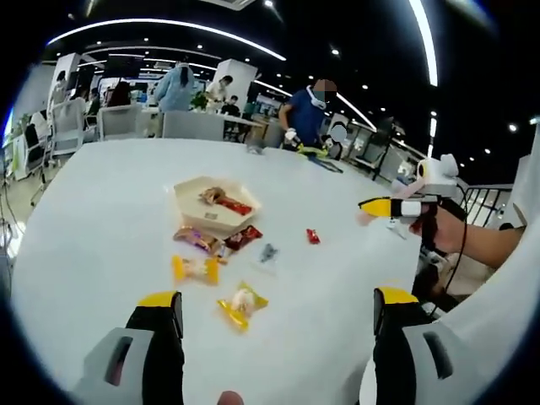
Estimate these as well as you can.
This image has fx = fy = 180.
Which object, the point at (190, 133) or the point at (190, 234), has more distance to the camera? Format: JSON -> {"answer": "point at (190, 133)"}
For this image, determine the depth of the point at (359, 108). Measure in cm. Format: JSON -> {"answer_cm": 482.9}
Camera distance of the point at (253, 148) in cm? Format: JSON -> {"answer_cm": 97.0}
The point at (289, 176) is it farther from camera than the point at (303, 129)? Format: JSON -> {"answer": false}
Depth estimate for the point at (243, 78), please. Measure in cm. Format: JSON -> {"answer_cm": 449.9}
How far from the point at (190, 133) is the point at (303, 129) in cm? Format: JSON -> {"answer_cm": 97.5}
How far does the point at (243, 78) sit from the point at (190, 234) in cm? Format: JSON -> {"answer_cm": 598.1}
